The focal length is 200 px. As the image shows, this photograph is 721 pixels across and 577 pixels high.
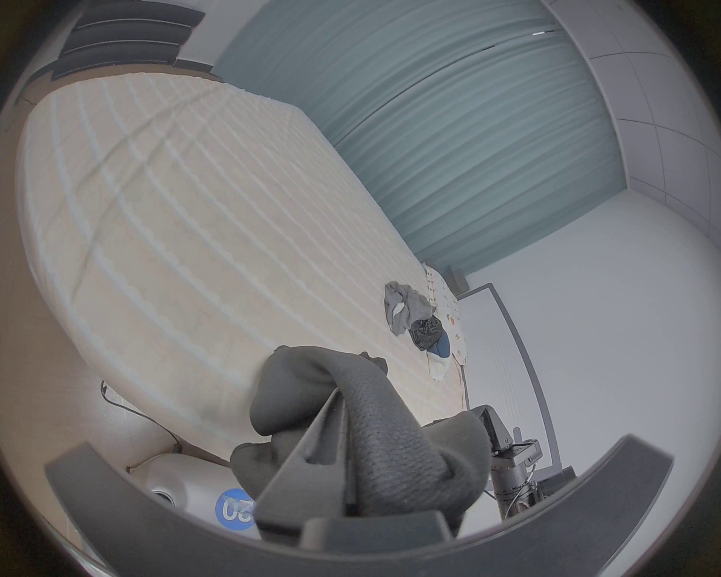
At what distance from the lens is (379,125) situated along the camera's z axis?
3.948 ft

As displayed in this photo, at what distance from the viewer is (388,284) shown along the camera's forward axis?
0.755 m

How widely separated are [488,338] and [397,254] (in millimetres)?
872

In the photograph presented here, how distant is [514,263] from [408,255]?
3.609ft

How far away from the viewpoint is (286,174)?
1.759 feet

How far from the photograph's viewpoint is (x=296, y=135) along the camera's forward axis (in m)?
0.743

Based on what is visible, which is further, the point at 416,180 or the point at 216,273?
the point at 416,180

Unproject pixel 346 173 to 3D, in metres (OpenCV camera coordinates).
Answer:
(-0.082, -0.696, 1.076)

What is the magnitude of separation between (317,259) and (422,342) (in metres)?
0.552

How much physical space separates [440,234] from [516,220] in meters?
0.734

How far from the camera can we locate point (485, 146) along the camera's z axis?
3.705 feet

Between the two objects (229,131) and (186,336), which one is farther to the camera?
(229,131)

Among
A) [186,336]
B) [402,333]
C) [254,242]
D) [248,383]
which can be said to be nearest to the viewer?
[186,336]

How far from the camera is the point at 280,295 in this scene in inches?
14.00

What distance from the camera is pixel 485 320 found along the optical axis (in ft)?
4.310

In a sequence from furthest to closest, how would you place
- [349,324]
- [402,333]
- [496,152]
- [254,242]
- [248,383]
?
[496,152], [402,333], [349,324], [254,242], [248,383]

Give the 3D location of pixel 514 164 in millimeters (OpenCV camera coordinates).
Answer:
(1237, -993, 1150)

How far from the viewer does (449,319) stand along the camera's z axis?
109.1 centimetres

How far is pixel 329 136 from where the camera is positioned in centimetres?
130.1

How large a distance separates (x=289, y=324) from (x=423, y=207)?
1.548 metres

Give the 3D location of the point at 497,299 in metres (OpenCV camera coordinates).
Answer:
(1.092, 0.090, 1.357)

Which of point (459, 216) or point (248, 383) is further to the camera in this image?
point (459, 216)

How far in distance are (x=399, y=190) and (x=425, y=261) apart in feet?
2.385
